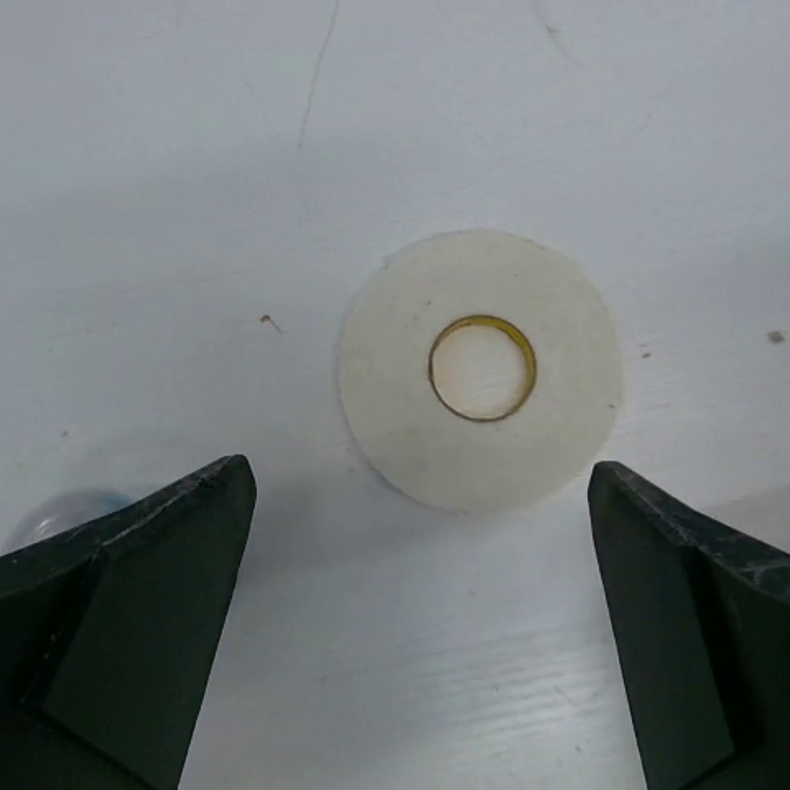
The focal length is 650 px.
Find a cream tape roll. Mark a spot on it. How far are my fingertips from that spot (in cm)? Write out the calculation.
Where the fingertips would meet: pixel (418, 474), depth ≈ 14.9 cm
Cream tape roll: pixel (445, 283), depth ≈ 25.4 cm
Ahead = object depth − fingertip depth = 25.4 − 14.9 = 10.5 cm
Right of the fingertips ≈ 0.7 cm
Down from the fingertips ≈ -6.3 cm
Total distance = √(ahead² + right² + down²) = √(10.5² + 0.7² + (-6.3)²) = 12.3 cm
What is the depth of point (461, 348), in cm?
25.2
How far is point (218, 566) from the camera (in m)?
0.129
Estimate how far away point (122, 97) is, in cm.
25.9
